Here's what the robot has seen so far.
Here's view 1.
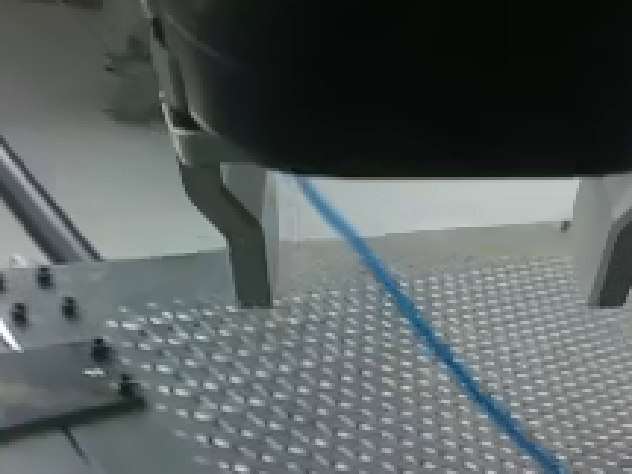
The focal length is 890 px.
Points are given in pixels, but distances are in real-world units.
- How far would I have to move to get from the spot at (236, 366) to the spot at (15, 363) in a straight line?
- Roughly 13.2 cm in a straight line.
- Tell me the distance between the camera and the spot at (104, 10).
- 294.2 cm.
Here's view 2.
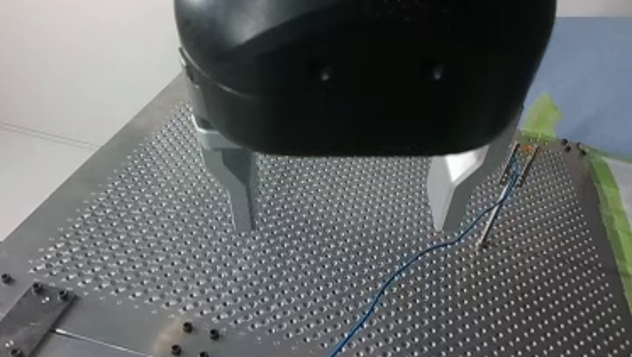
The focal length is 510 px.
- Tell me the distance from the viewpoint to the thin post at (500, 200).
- Around 68.1 cm.
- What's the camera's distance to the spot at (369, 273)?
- 66.2 cm or so.
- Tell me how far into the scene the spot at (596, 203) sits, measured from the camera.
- Depth: 88.1 cm.
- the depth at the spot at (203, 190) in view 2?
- Roughly 75.1 cm from the viewpoint.
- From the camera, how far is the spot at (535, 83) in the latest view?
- The spot at (535, 83) in the latest view sits about 129.7 cm away.
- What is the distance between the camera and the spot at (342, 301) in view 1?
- Maybe 66.2 cm.
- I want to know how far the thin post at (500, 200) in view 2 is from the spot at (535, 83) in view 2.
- 73.3 cm or so.
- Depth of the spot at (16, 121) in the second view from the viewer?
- Roughly 193.3 cm from the viewpoint.
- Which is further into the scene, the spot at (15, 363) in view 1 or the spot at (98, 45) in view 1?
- the spot at (98, 45) in view 1
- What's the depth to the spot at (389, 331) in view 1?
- 65.2 cm, roughly.
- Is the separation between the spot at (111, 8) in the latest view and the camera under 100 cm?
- No
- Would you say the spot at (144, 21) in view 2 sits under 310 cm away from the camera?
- Yes
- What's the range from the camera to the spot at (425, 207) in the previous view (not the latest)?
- I'd estimate 178.5 cm.
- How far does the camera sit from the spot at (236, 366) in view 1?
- Around 54.7 cm.
